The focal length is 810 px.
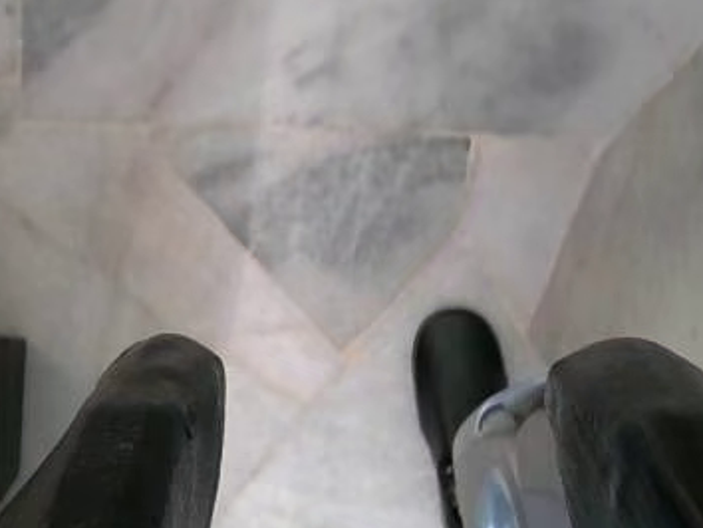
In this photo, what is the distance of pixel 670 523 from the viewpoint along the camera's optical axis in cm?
6.7

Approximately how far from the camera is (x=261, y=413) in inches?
25.49

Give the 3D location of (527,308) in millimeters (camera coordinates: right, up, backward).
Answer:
(137, -36, -631)

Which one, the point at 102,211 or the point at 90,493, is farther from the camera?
the point at 102,211

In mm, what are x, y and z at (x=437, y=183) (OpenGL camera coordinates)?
(66, 61, -629)

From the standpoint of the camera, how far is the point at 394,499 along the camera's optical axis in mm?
638

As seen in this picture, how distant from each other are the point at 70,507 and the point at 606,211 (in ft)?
1.99

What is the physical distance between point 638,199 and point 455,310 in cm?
16.3

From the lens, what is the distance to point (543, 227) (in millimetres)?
627

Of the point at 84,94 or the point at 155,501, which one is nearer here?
the point at 155,501

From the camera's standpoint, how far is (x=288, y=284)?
0.64 meters

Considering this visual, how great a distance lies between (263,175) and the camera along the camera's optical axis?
25.20 inches

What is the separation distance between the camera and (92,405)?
0.255ft

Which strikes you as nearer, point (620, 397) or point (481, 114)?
point (620, 397)

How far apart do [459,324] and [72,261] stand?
1.058ft

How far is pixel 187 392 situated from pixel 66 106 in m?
0.63

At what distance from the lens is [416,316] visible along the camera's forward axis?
25.09 inches

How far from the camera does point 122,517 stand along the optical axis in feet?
0.20

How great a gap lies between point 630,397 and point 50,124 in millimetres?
650

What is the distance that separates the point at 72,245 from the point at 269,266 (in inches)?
6.58

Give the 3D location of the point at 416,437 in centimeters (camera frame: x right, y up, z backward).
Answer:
(5.1, -14.0, -63.6)
